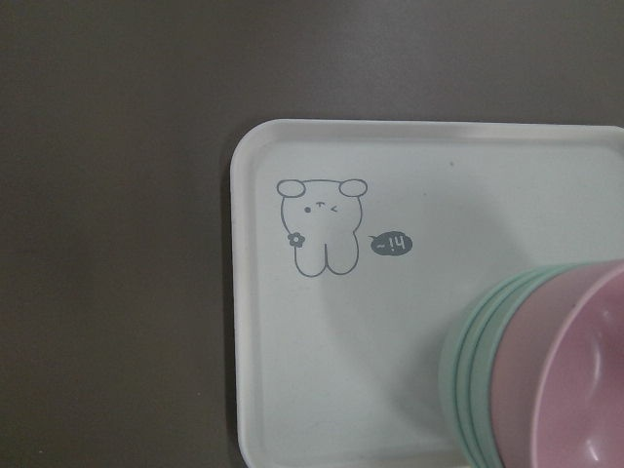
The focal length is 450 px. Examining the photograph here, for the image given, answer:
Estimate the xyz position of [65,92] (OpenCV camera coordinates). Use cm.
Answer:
(-14.9, -8.8, 27.4)

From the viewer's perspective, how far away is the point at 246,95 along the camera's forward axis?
29.4cm

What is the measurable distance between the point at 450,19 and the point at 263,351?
26.7cm

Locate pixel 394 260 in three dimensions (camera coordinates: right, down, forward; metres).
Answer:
(0.054, 0.016, 0.296)

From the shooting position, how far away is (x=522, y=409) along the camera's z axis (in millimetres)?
184

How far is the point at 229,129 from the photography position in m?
0.289

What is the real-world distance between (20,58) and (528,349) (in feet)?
1.046

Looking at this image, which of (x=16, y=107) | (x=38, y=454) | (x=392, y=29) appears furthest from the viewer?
(x=392, y=29)

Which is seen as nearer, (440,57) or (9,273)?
(9,273)

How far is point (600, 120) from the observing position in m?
0.340

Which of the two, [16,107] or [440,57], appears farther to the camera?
[440,57]

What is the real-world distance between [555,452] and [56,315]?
11.48 inches

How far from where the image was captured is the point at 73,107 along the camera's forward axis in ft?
0.898

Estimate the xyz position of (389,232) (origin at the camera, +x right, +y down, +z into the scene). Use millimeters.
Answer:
(51, -3, 298)

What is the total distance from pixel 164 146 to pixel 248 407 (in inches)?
6.49

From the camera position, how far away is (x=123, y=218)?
0.887 feet

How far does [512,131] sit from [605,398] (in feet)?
0.592

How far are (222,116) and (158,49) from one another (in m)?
0.059

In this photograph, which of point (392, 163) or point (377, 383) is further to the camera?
point (392, 163)

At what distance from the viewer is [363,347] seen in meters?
0.285

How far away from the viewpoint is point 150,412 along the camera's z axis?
26.0 centimetres

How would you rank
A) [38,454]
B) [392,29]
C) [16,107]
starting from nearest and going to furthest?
[38,454] < [16,107] < [392,29]

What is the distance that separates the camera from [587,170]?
1.087ft
